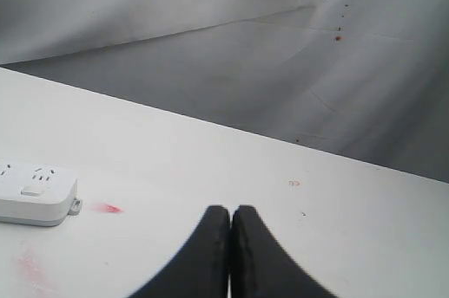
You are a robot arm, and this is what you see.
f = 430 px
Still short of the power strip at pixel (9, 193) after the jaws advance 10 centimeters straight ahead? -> yes
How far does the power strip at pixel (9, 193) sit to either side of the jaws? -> left 19.8 centimeters
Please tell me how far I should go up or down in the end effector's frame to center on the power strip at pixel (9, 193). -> down 11.3 centimeters
